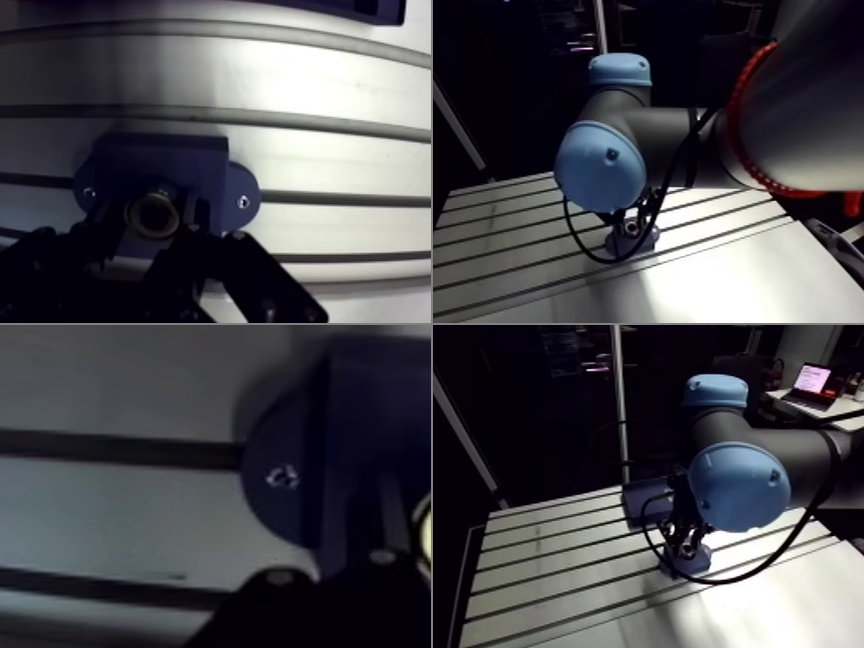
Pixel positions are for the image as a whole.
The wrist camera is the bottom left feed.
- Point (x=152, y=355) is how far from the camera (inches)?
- about 7.9 in
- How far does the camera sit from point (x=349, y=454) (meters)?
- about 0.176 m
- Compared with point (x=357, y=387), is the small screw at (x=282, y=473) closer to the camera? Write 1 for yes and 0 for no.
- 0
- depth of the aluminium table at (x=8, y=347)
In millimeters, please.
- about 206 mm
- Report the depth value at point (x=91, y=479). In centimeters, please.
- about 22.1 cm
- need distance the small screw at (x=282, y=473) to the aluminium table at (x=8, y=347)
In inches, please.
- about 3.3 in
